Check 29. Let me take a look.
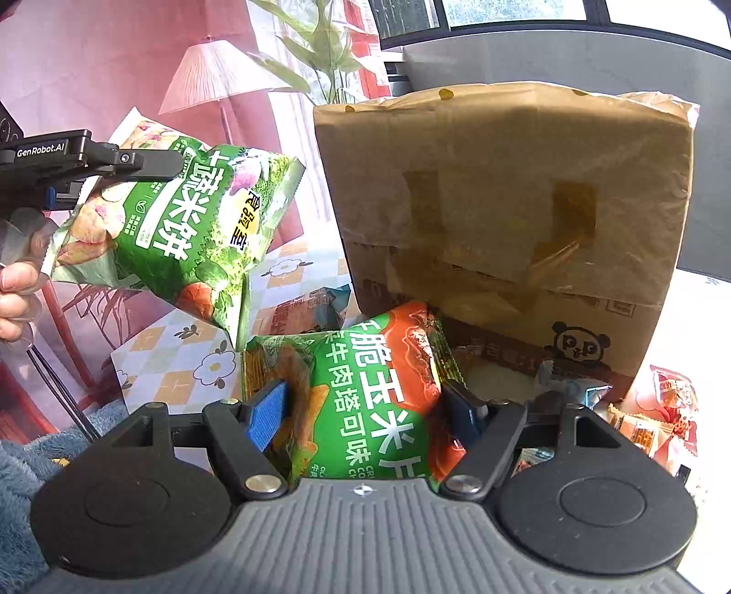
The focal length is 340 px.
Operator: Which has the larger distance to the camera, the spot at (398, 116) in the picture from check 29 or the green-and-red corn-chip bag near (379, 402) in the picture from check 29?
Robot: the spot at (398, 116) in the picture from check 29
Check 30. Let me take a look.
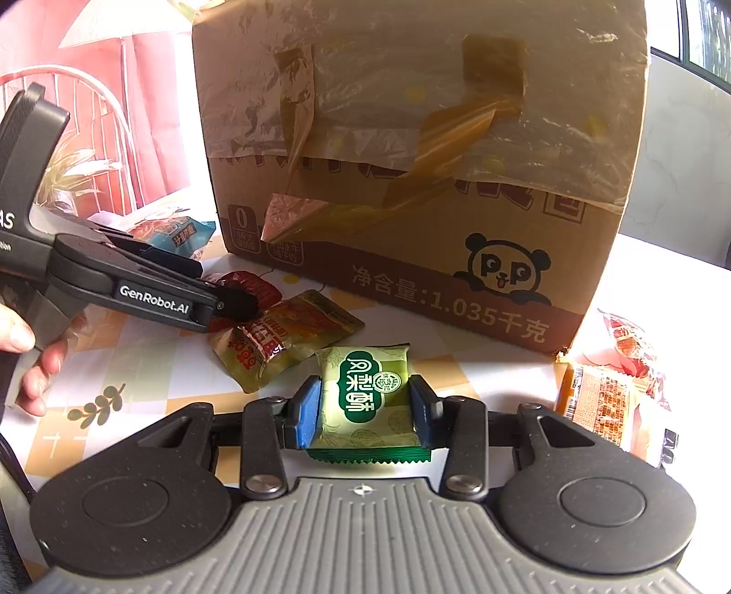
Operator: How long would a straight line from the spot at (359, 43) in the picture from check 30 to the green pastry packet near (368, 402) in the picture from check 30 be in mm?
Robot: 168 mm
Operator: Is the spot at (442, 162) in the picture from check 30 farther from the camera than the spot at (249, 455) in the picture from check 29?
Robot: yes
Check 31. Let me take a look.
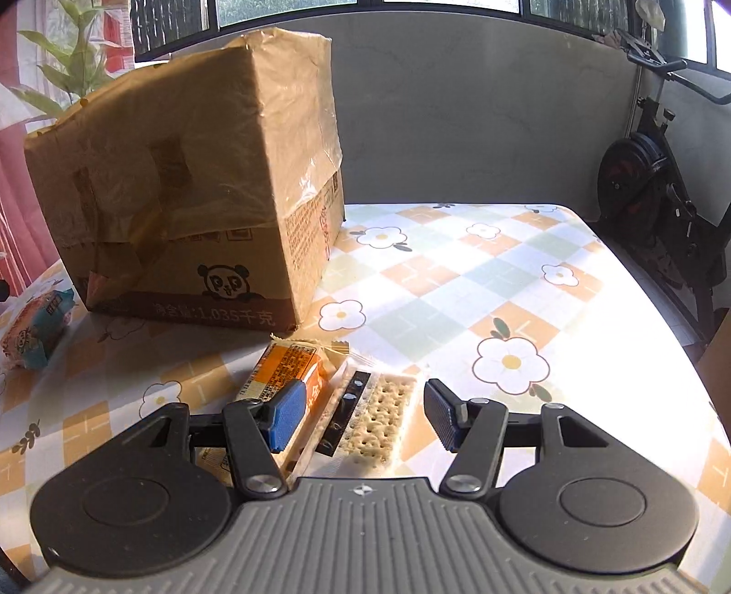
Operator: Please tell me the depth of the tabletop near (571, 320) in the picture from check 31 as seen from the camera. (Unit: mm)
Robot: 251 mm
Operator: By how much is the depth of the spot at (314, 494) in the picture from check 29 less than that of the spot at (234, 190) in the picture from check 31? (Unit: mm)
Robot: 140 mm
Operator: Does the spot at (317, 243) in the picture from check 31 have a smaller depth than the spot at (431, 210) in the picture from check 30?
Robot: no
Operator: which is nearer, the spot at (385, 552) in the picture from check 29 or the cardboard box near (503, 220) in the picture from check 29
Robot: the spot at (385, 552) in the picture from check 29
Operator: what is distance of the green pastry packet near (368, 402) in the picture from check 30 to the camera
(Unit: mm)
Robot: 127 mm
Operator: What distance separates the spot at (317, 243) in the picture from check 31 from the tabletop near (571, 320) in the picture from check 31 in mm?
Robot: 234 mm
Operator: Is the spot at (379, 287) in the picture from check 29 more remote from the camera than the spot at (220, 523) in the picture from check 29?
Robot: yes
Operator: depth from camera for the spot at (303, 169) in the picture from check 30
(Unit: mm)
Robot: 193 mm
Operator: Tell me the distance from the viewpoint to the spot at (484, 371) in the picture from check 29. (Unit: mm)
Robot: 278 mm
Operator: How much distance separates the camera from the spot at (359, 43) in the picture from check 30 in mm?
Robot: 134 mm
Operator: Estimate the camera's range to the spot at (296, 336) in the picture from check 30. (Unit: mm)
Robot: 197 mm
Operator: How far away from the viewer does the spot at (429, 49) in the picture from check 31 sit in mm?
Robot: 1099 mm
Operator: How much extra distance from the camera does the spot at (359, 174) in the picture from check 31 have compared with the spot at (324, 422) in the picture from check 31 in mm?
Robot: 1289 mm
